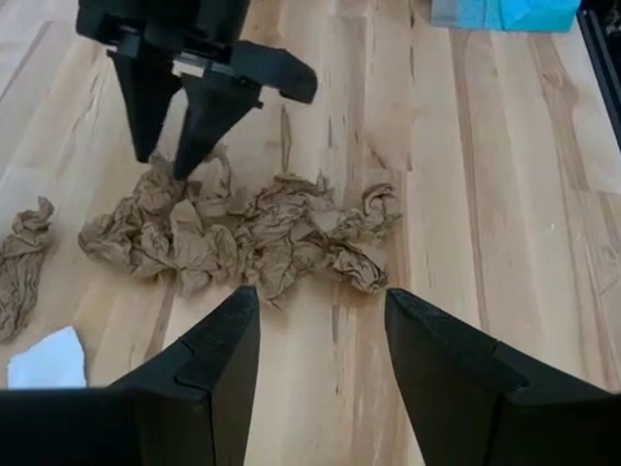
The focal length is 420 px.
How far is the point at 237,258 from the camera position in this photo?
31.1 cm

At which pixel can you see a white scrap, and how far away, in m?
(47, 363), 0.271 m

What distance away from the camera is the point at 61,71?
408mm

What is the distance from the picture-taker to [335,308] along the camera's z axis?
11.96 inches

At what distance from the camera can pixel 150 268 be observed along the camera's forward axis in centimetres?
29.5

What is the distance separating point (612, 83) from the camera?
0.426 meters

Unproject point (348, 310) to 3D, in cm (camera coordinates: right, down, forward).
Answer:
(2.7, 5.6, 30.4)

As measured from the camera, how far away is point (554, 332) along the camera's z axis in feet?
0.992

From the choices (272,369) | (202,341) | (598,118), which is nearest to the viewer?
(202,341)

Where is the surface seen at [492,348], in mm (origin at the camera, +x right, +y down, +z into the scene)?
(31, 20, 73)

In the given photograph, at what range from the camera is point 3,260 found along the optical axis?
0.940ft

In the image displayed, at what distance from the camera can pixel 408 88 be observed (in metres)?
0.412

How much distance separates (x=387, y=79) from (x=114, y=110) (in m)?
0.264

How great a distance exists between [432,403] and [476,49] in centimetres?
44.9

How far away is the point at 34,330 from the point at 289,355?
7.17 inches

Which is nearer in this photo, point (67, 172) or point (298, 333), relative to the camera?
point (298, 333)

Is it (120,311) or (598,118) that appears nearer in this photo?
(120,311)

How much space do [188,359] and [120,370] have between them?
9.75 inches
